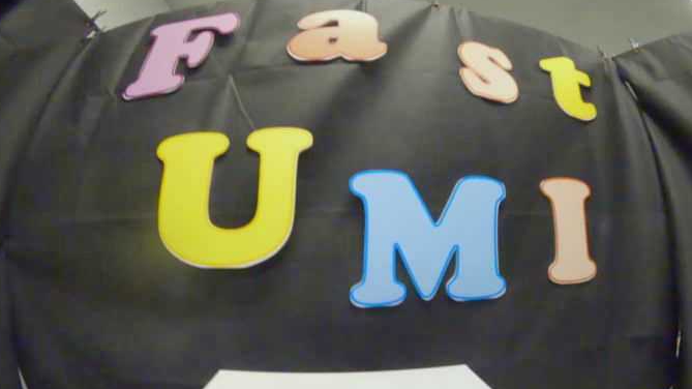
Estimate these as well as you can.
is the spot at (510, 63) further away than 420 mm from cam yes
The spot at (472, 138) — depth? ~762 mm
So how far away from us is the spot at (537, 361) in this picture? ~600 mm
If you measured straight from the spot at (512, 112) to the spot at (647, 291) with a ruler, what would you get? ~696 mm
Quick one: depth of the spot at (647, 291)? ~608 mm
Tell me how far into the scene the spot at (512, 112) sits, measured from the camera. ~797 mm
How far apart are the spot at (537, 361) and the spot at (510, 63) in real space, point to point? ~939 mm
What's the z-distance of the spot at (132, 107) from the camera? ~705 mm
